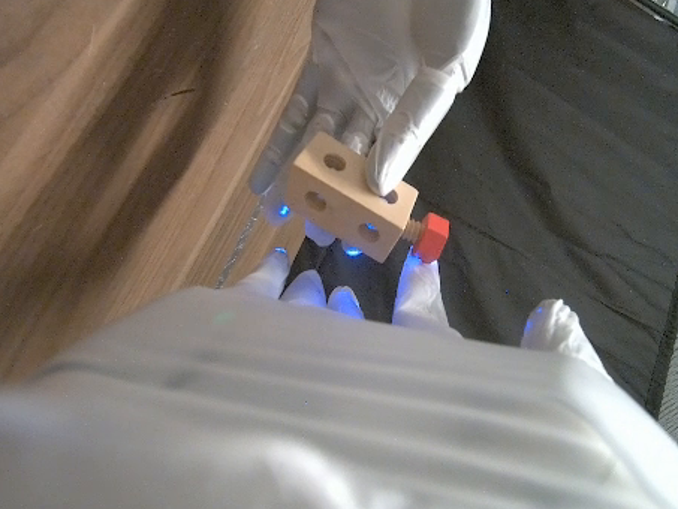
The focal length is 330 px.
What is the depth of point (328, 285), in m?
0.670
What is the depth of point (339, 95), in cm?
22.5
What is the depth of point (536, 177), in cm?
77.0
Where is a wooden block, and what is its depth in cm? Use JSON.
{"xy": [365, 217], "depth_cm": 17.9}
